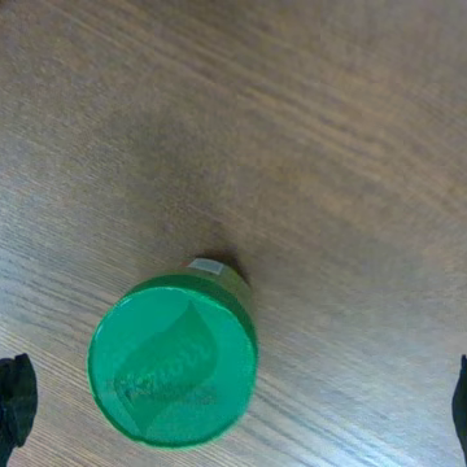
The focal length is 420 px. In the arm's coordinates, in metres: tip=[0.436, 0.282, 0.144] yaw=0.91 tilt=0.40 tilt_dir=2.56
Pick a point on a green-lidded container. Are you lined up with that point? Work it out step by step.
Green-lidded container: pixel (173, 352)
Spot straight below the gripper: (239, 320)
Offset right in the picture ≈ -0.025 m
Offset up in the picture ≈ -0.013 m
Picture right, in the arm's axes = (cos(yaw), sin(yaw)) = (cos(0.91), sin(0.91)) = (0.614, 0.790)
Picture up, in the arm's axes = (-sin(yaw), cos(yaw)) = (-0.790, 0.614)
Move = offset right * picture right + offset up * picture up = -0.025 * (0.614, 0.790) + (-0.013) * (-0.790, 0.614) = (-0.005, -0.028) m
Target = tip + move = (0.436, 0.282) + (-0.005, -0.028) = (0.431, 0.254) m
Distance to move = sqrt((-0.005)^2 + (-0.028)^2) = 0.028 m
Lined up (within 0.02 m)? 0.028 >= 0.02, so no
